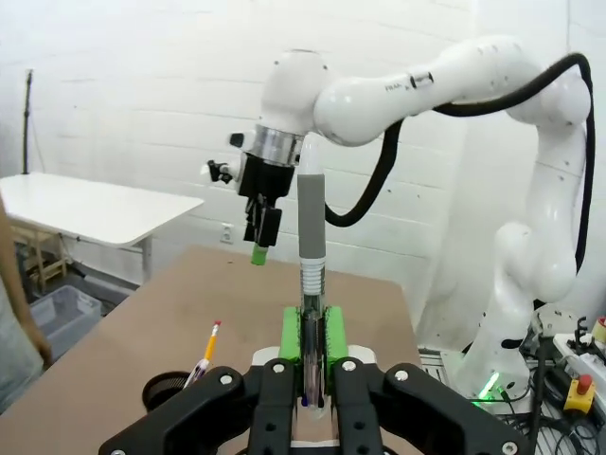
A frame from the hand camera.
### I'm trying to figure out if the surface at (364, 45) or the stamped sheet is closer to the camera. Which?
not in frame

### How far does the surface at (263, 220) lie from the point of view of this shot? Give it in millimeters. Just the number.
510

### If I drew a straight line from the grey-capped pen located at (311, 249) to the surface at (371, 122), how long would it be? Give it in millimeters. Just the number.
349

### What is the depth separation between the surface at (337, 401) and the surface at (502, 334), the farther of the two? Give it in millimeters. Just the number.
536

